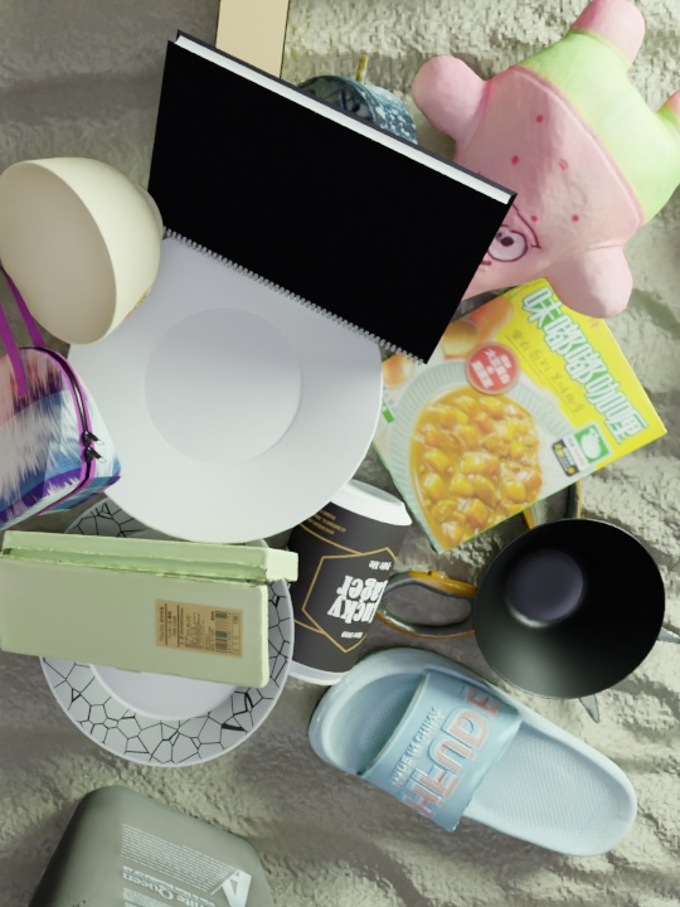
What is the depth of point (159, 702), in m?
0.781
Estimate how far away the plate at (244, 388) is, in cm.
76.0
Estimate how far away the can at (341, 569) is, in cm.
77.8
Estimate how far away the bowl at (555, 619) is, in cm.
77.0
